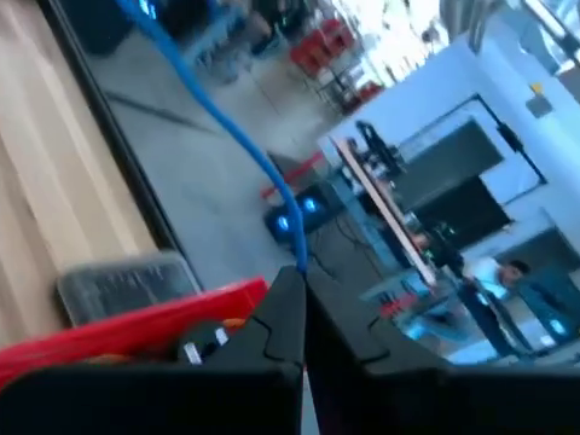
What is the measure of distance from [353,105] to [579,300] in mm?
2441

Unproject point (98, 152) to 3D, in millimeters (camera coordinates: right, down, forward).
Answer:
(-236, -79, 462)

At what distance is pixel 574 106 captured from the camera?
3.203 m

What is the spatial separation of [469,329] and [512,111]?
181.8 centimetres

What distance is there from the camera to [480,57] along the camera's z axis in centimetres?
349.4

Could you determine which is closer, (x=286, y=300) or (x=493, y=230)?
(x=286, y=300)

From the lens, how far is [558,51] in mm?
3131

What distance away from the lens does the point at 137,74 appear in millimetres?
2433

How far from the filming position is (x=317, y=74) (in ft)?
13.297

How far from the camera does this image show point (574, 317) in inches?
105.78

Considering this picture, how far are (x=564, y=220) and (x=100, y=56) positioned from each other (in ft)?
11.555

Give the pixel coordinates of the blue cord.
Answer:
(299, 233)

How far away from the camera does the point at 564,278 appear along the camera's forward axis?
2.734 metres

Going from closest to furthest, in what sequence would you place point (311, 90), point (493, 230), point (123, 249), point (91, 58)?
point (123, 249) < point (91, 58) < point (493, 230) < point (311, 90)

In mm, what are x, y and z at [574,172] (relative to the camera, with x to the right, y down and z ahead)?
(2219, -355, 3180)

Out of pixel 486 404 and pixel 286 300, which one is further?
pixel 286 300

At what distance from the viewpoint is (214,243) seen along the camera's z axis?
2133 millimetres

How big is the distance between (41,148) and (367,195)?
274.4 cm
